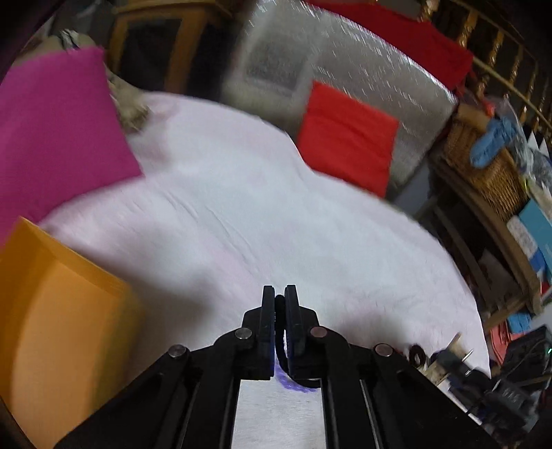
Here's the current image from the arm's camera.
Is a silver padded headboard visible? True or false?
true

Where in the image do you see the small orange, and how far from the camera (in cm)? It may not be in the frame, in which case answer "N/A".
N/A

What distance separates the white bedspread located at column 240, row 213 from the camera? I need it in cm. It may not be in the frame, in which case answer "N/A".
about 33.3 centimetres

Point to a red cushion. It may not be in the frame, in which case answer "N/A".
column 347, row 137

